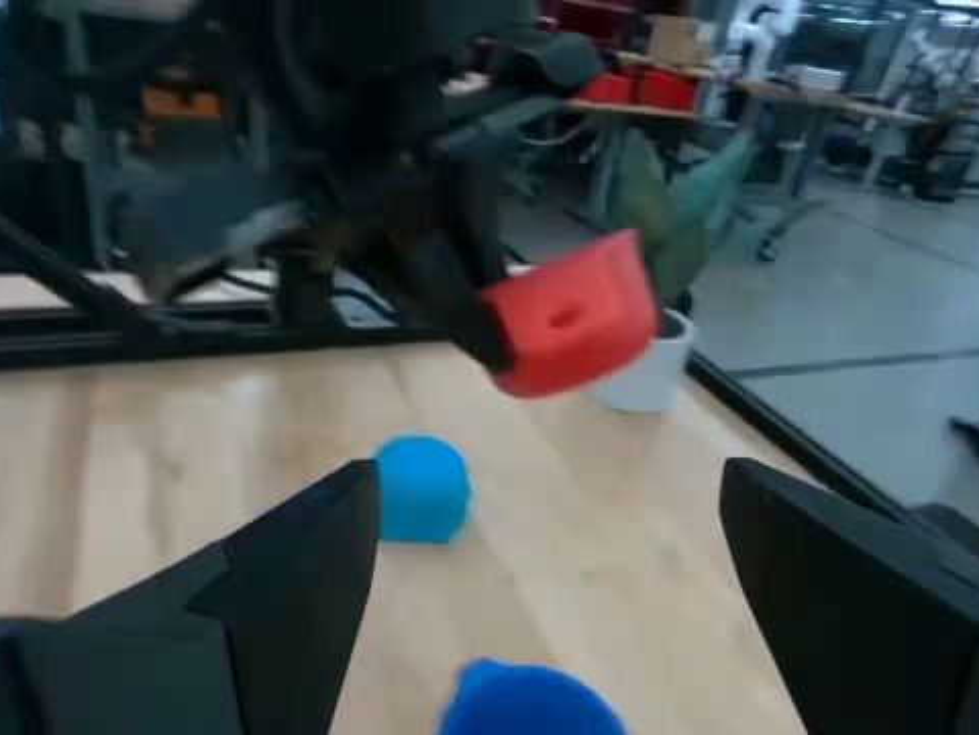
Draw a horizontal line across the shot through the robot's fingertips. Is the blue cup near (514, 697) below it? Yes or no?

Yes.

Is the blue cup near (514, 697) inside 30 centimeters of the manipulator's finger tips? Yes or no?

yes

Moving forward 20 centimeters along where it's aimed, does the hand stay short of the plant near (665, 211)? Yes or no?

yes

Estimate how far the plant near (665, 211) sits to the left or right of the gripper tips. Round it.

Close to 13 centimeters to the right.

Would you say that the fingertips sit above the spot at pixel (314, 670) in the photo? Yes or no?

Yes.

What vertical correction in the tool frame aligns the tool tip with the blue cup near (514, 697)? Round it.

Go 18 centimeters down.

